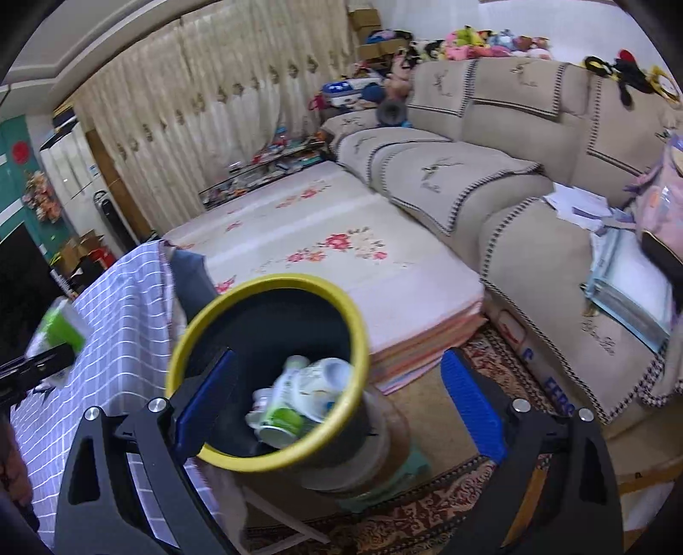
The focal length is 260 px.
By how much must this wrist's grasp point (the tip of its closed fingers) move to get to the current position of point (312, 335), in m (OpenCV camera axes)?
(-0.036, 0.037, 0.215)

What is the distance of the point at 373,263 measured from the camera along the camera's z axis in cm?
100.2

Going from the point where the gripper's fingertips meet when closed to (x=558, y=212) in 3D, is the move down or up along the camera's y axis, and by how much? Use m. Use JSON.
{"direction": "up", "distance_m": 0.217}

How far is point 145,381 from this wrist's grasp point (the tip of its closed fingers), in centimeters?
24.2

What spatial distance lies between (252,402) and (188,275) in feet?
0.961

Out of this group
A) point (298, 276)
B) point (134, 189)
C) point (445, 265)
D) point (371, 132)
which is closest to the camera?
point (298, 276)

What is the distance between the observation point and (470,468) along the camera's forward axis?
0.536 meters

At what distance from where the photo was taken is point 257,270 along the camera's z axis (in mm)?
1181

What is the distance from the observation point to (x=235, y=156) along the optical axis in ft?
7.557

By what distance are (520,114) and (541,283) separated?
0.867 meters

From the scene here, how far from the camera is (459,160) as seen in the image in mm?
876

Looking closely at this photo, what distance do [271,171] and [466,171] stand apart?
1841 mm

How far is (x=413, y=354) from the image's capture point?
30.48 inches

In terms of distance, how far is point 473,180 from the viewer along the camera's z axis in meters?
0.747

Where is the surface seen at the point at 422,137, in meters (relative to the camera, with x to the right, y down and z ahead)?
(0.482, -0.823, 1.308)

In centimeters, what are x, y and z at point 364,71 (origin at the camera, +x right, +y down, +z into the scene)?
(23.2, -192.1, 184.7)

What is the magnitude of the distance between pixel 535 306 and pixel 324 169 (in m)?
1.903

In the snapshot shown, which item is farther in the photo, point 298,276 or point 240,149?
point 240,149

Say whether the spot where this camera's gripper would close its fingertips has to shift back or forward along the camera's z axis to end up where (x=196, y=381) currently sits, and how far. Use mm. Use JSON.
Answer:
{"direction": "back", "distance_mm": 50}

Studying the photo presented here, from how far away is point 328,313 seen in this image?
29.4cm

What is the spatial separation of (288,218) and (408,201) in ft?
2.454

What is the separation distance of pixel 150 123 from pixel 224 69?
0.887 m

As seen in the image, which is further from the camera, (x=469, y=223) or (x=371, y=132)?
(x=371, y=132)

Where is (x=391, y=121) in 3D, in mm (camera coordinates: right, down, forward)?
(380, -1151, 1629)

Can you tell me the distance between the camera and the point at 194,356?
274 mm

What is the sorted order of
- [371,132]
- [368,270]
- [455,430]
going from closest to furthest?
[455,430], [368,270], [371,132]

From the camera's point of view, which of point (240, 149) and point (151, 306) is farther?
point (240, 149)
